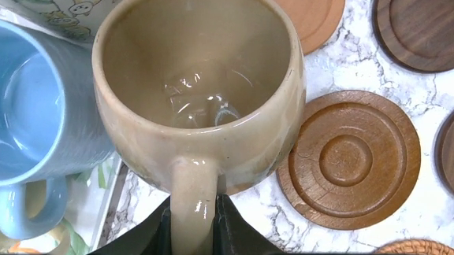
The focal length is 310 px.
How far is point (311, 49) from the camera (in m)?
0.234
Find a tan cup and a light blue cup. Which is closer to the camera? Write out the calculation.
Tan cup: pixel (176, 23), depth ~ 15.6 cm
Light blue cup: pixel (30, 125), depth ~ 24.3 cm
Comparison: 15.6 < 24.3
Closer: tan cup
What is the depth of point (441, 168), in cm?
23.8
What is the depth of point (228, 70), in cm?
17.3
